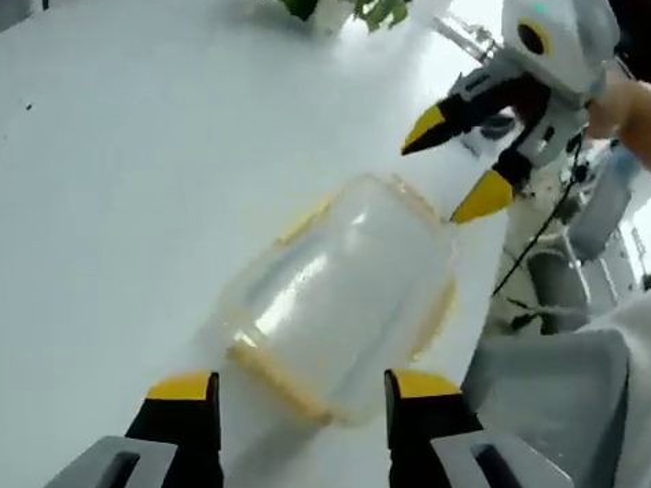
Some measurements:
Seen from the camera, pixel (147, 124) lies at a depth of ten inches.
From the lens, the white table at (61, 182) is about seven inches away.
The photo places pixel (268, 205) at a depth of ten inches.
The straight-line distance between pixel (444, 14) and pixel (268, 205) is two hundred twelve inches.
